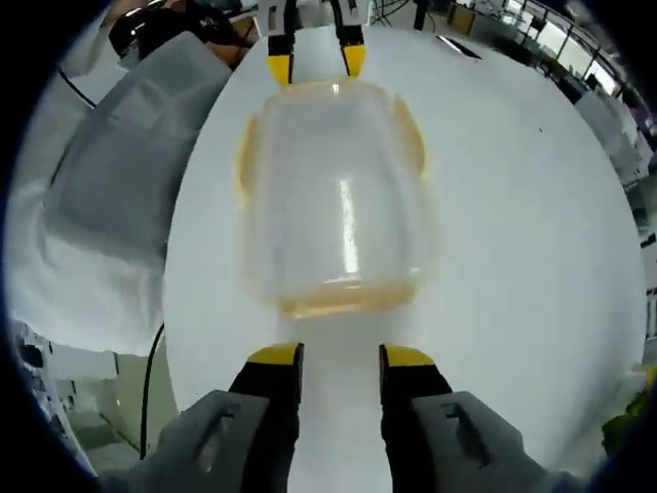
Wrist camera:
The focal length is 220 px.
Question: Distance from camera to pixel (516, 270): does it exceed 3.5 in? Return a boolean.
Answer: True

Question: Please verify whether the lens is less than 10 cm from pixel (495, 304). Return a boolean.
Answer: False

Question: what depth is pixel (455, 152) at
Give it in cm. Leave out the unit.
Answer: 20.1

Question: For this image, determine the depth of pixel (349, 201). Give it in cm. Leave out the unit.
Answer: 19.0

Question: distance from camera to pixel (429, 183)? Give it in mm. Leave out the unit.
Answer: 191

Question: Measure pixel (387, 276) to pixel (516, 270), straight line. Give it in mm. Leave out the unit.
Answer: 137

